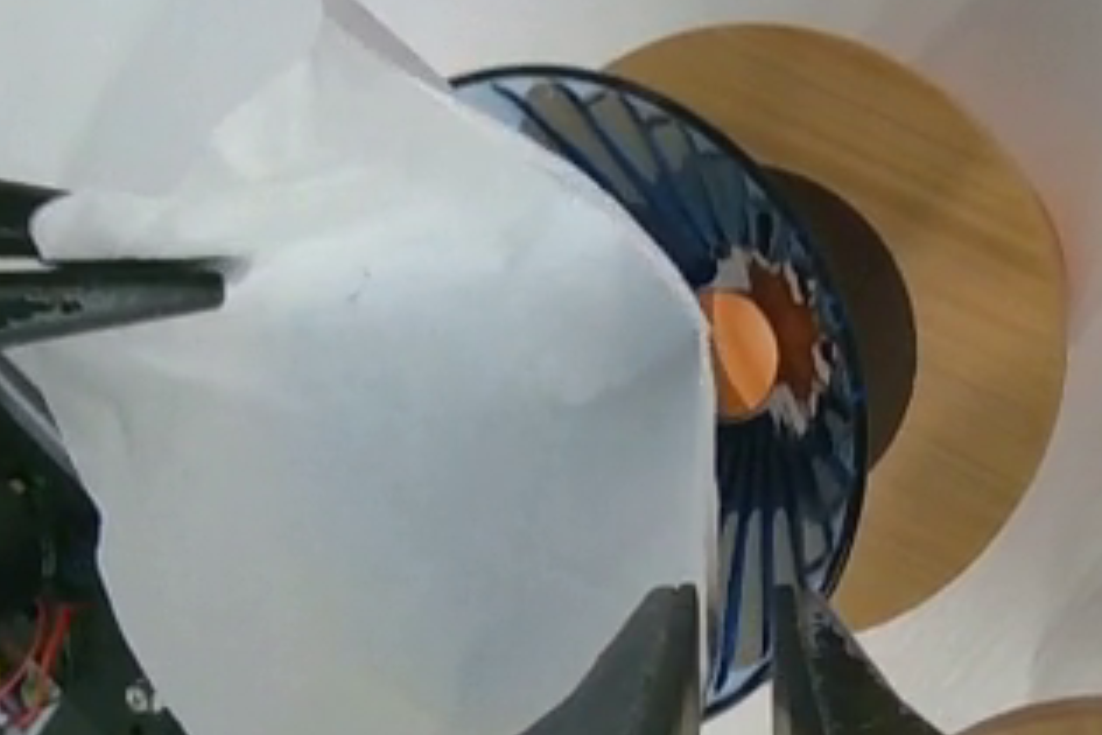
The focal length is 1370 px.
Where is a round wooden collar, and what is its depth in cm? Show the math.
Position in the image: (932, 232)
Opposite edges: (781, 26), (993, 533)
Size in the image = √((993 − 781)² + (533 − 26)²) = 550 px
Actual size ≈ 10.1 cm
Depth = focal length × actual size ÷ size in the image = 1370 × 10.1 ÷ 550 = 25.2 cm
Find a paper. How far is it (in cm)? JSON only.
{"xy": [397, 484], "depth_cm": 18.6}
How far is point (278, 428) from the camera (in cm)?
18.7
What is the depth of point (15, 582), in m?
0.498
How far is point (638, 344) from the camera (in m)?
0.163
